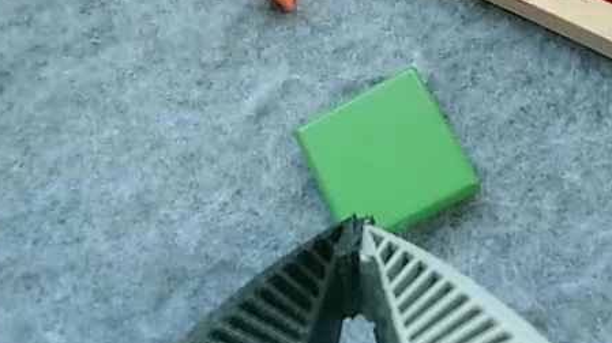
> To pick up the green square, how wide is it across? Answer in centimeters.
3.5 centimeters.
> What's the camera depth reading for the green square? Answer in centimeters.
15.1 centimeters.
